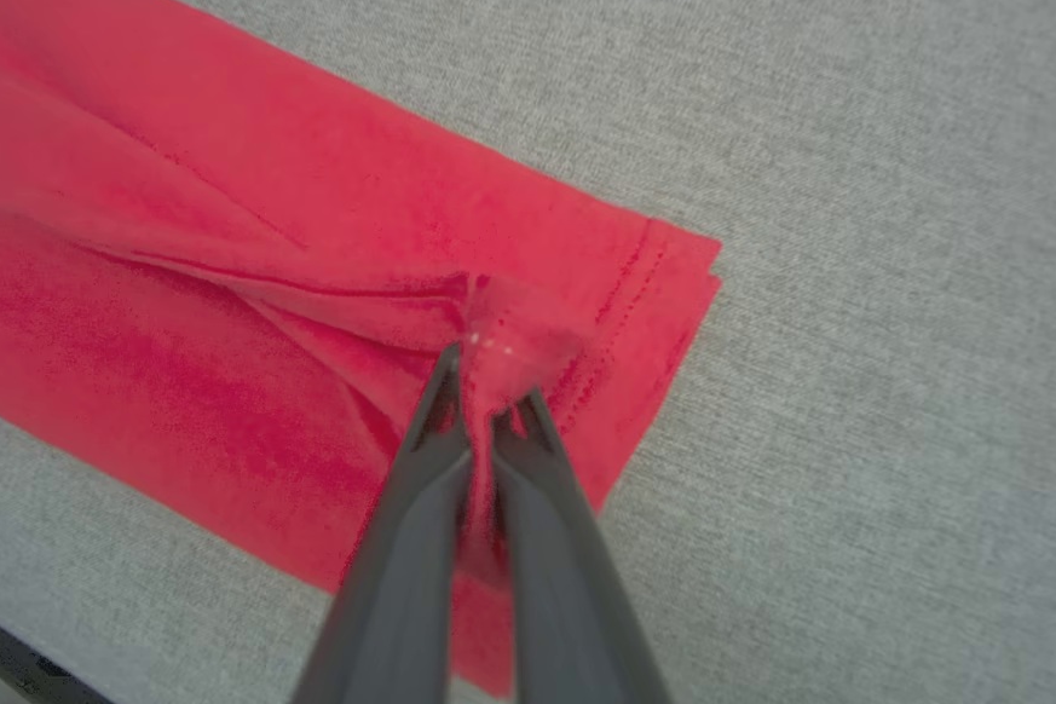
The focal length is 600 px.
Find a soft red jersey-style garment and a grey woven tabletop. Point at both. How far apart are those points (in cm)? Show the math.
Soft red jersey-style garment: pixel (169, 236), depth ≈ 16.2 cm
Grey woven tabletop: pixel (895, 115), depth ≈ 15.4 cm
Offset across the image ≈ 19.7 cm
Depth offset = 16.2 − 15.4 = 0.8 cm
Distance = √(offset across the image² + depth offset²) = √(19.7² + 0.8²) = 19.7 cm
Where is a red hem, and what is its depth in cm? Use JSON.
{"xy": [653, 296], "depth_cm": 14.8}
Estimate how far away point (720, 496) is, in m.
0.144
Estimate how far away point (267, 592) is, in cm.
15.9
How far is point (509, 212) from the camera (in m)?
0.156
